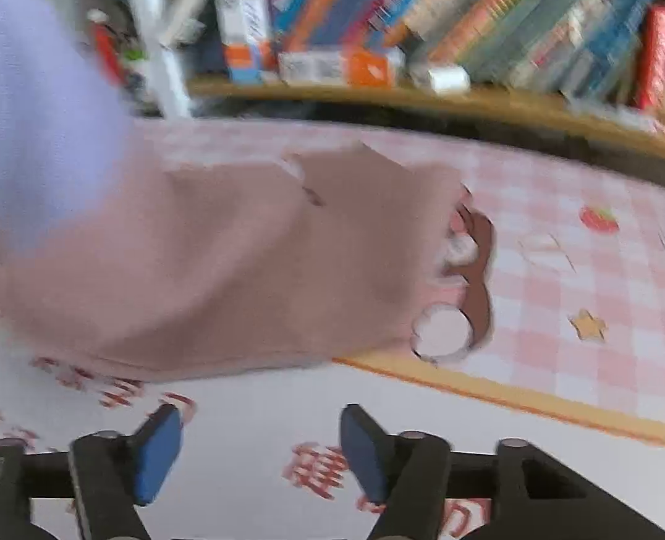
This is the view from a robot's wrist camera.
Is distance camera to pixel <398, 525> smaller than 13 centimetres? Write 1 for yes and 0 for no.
1
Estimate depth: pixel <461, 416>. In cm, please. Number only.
21.8
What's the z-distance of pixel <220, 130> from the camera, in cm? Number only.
55.7
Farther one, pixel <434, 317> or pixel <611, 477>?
pixel <434, 317>
